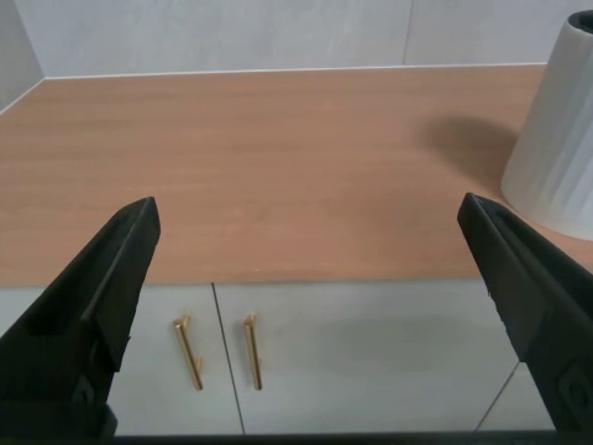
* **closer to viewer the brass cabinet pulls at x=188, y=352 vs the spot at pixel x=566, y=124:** The spot at pixel x=566, y=124
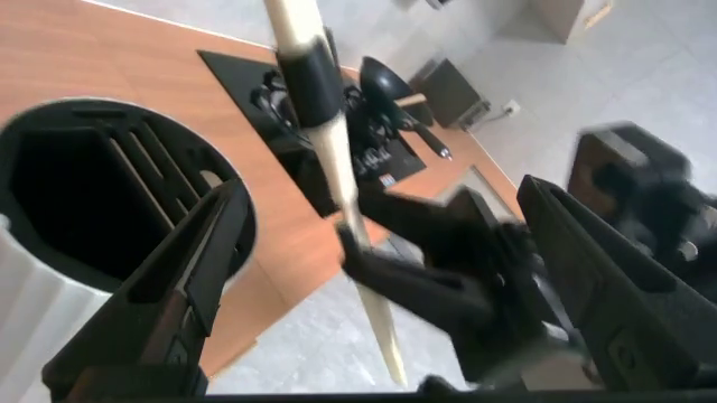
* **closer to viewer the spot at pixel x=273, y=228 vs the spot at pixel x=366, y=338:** The spot at pixel x=273, y=228
